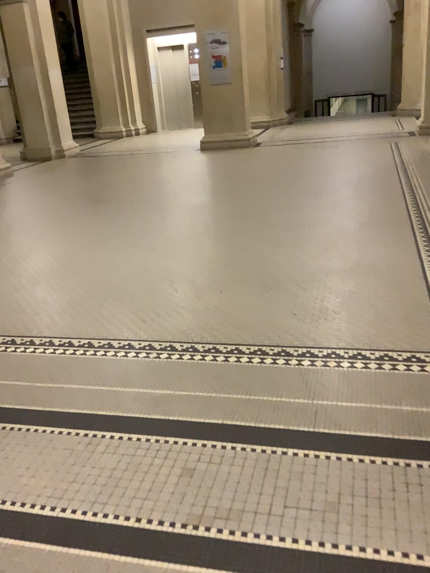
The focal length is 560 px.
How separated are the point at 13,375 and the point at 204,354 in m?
1.01

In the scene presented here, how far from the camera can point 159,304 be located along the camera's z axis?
11.9ft

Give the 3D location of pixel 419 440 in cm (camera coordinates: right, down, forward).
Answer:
(77, 59, 212)

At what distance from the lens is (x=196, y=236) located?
4.99 metres

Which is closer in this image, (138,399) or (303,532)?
(303,532)

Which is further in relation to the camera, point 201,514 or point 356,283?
point 356,283

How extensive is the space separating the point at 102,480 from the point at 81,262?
9.01 ft

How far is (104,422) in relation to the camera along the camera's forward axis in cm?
243

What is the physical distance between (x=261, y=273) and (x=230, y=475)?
2.14 metres

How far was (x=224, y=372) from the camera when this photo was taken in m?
2.74

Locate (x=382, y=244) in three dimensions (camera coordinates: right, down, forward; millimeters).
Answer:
(1302, -326, 4351)

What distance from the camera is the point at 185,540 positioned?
1760 mm

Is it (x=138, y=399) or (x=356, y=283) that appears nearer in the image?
(x=138, y=399)

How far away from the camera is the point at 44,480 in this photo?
2.10 meters

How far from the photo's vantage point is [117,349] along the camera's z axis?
3079mm

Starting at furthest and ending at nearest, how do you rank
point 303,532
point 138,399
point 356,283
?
1. point 356,283
2. point 138,399
3. point 303,532

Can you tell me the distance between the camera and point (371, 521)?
1781 millimetres

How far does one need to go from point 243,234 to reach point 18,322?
2192 millimetres

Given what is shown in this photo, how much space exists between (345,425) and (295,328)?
3.03ft

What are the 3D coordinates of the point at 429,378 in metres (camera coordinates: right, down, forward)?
(0.96, 0.41, 2.51)

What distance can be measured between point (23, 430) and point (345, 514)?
141 centimetres

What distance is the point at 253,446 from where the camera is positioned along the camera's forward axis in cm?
217

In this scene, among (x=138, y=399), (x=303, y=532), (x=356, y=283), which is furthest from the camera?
(x=356, y=283)
